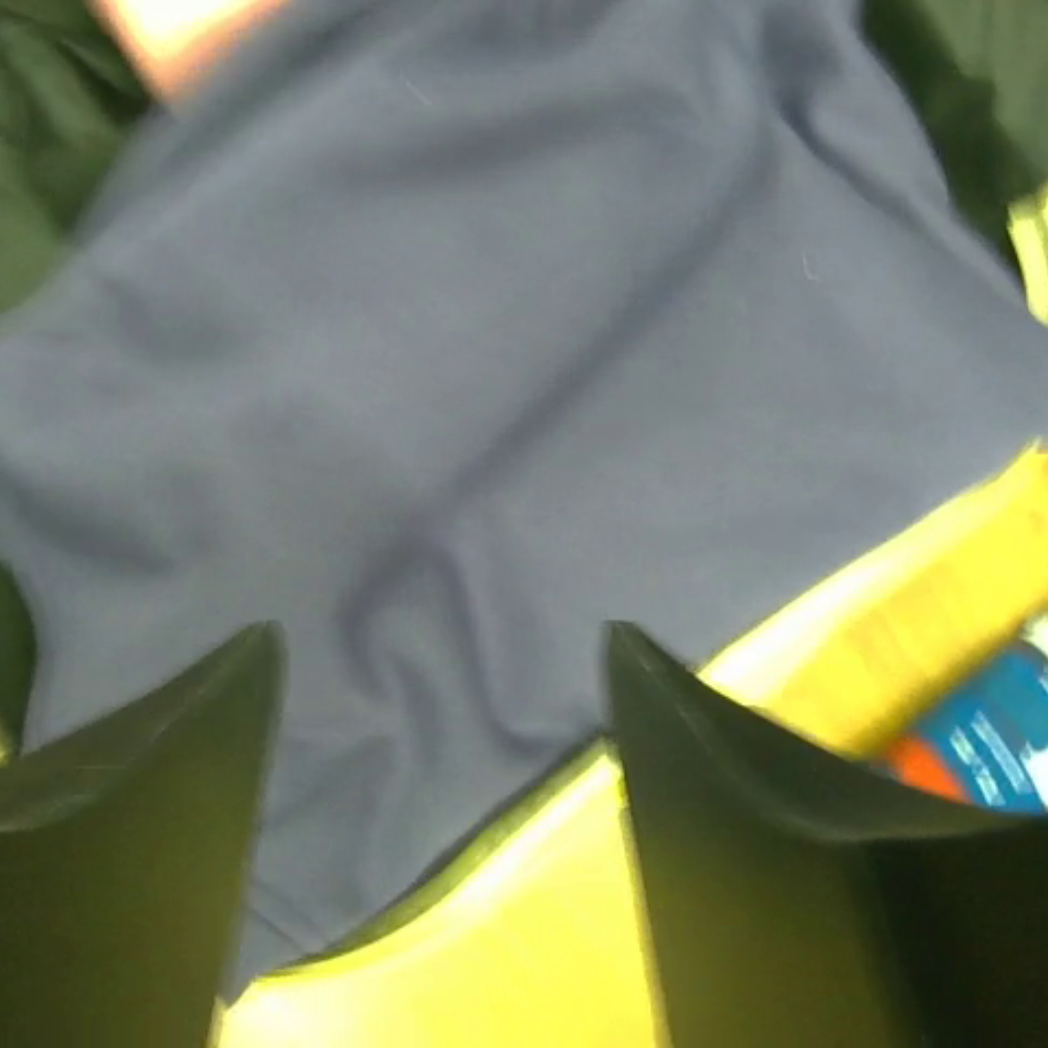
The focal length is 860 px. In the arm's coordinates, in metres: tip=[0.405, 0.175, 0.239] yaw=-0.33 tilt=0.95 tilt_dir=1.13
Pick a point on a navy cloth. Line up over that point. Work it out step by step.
Navy cloth: pixel (494, 328)
Going straight down, the gripper lands at: (396, 621)
Offset right in the picture ≈ 0.028 m
Offset up in the picture ≈ 0.086 m
Picture right, in the arm's axes = (cos(yaw), sin(yaw)) = (cos(-0.33), sin(-0.33)) = (0.946, -0.324)
Picture up, in the arm's axes = (-sin(yaw), cos(yaw)) = (0.324, 0.946)
Move = offset right × picture right + offset up × picture up = 0.028 × (0.946, -0.324) + 0.086 × (0.324, 0.946) = (0.054, 0.072) m
New position = tip + move = (0.405, 0.175) + (0.054, 0.072) = (0.459, 0.247) m
Length of the move = √(0.054² + 0.072²) = 0.090 m
Lined up already (within 0.02 m)? 0.090 ≥ 0.02, so no
